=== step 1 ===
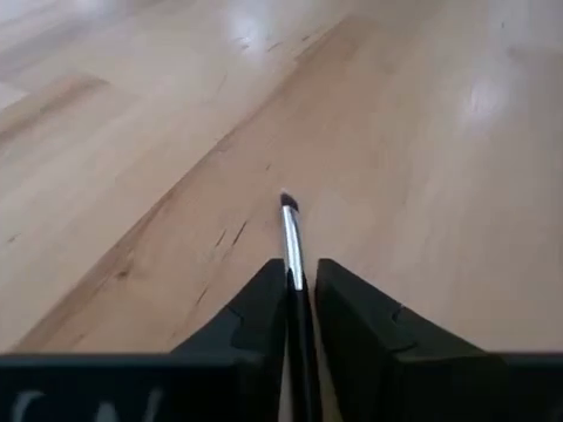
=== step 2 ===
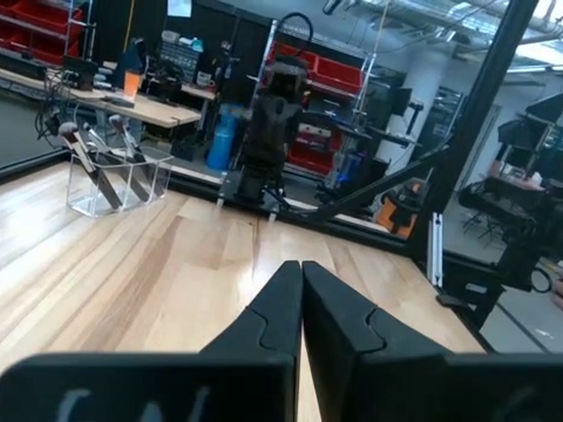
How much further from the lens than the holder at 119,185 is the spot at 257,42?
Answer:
343.5 centimetres
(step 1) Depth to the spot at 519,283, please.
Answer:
9.0 centimetres
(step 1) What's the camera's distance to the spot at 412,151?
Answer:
11.6 centimetres
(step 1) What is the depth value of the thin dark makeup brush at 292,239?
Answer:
9.6 centimetres
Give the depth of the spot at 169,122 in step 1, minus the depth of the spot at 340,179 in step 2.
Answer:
-386.6 centimetres
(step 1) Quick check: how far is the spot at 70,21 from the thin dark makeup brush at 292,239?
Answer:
14.6 centimetres
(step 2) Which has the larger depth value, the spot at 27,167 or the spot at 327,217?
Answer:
The spot at 327,217
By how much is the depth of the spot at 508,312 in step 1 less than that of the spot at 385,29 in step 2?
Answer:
407.0 centimetres
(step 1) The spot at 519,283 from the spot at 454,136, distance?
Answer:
5.1 centimetres
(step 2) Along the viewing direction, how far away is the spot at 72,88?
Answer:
187.4 centimetres
